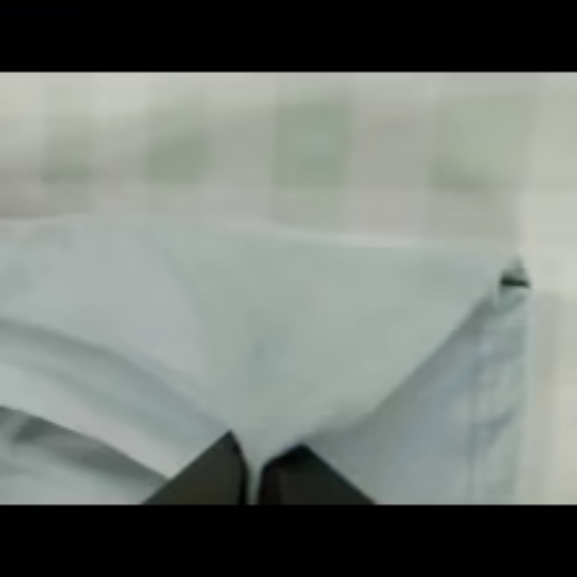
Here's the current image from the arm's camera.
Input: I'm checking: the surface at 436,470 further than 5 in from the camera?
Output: yes
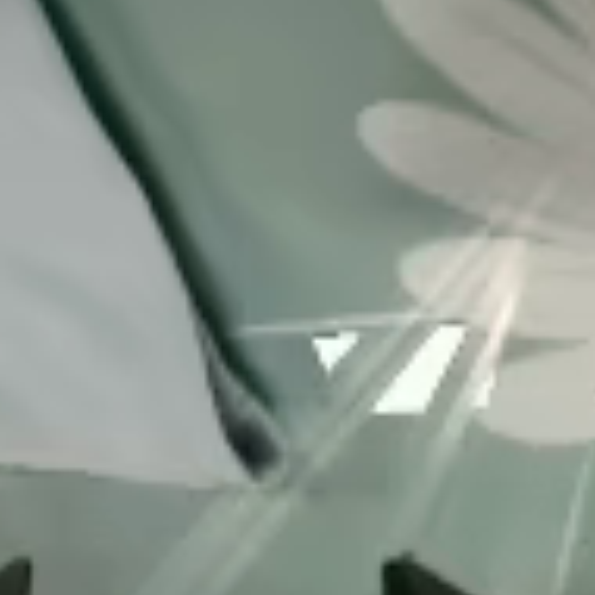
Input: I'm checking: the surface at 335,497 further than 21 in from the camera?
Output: no
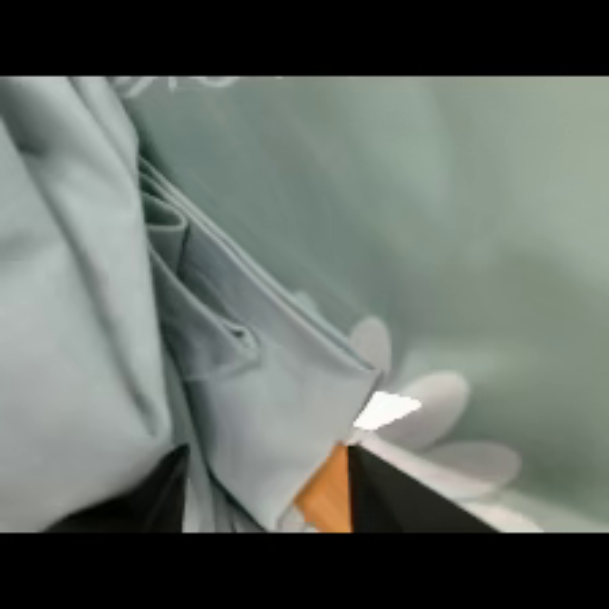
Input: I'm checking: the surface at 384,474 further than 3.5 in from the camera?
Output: yes
